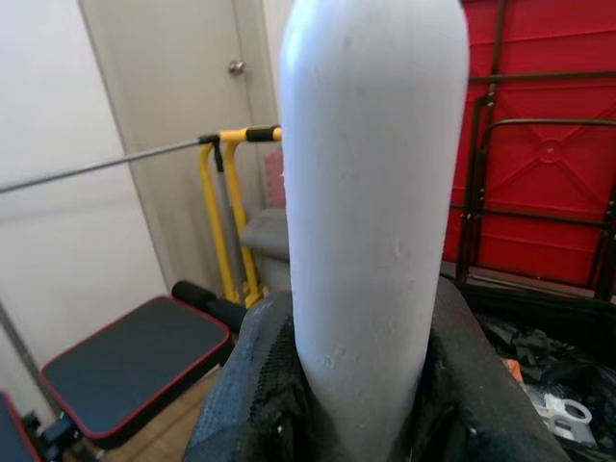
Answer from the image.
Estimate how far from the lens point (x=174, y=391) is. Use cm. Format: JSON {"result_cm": 67.1}
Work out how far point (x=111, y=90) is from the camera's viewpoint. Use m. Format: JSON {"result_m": 1.083}
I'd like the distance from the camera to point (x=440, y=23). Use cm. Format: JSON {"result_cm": 5.2}
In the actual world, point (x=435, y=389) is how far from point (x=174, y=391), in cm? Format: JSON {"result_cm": 70.9}
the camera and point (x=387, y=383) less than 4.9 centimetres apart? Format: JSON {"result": false}
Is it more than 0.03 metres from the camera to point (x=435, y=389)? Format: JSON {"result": true}
